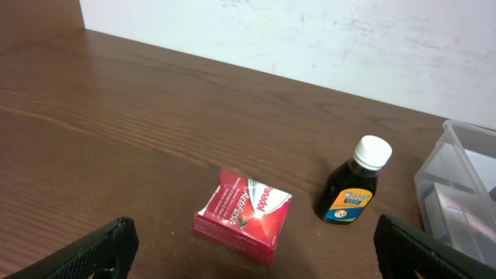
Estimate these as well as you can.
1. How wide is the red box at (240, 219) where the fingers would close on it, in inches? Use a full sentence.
The red box at (240, 219) measures 2.9in across.
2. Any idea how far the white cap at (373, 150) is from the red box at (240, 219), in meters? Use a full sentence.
Between the white cap at (373, 150) and the red box at (240, 219), the distance is 0.141m.
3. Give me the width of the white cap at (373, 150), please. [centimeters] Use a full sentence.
Measured across, the white cap at (373, 150) comes to 3.0cm.
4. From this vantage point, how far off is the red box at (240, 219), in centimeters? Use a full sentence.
The z-distance from the camera to the red box at (240, 219) is 24.2cm.
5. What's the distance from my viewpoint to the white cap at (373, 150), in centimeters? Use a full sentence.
Measured from the camera, the white cap at (373, 150) is 23.4cm away.
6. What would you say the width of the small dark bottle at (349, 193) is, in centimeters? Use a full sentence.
To grasp the small dark bottle at (349, 193), the gripper must open about 4.6cm.
